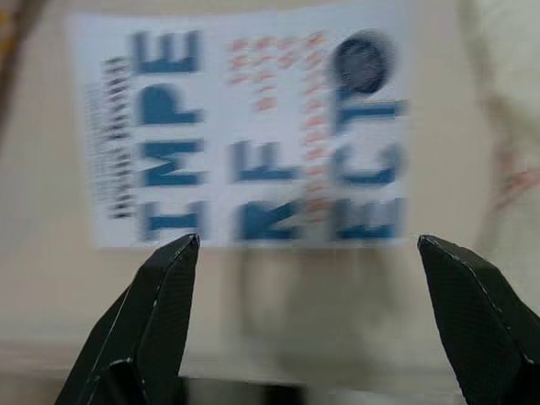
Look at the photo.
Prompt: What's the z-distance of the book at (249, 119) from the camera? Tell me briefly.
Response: It's about 8 inches away.

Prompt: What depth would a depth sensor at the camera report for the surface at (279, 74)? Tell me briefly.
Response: Roughly 8 inches from the viewpoint.

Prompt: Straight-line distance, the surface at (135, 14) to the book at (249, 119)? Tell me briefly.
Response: It's about 4 inches.

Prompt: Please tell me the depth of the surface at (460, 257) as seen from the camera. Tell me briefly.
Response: Estimated at 3 inches.

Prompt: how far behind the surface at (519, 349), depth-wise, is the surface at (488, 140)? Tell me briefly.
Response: By about 5 inches.

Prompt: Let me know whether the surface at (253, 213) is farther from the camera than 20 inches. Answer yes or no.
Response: no

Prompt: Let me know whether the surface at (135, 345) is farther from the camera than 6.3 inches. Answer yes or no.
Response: no

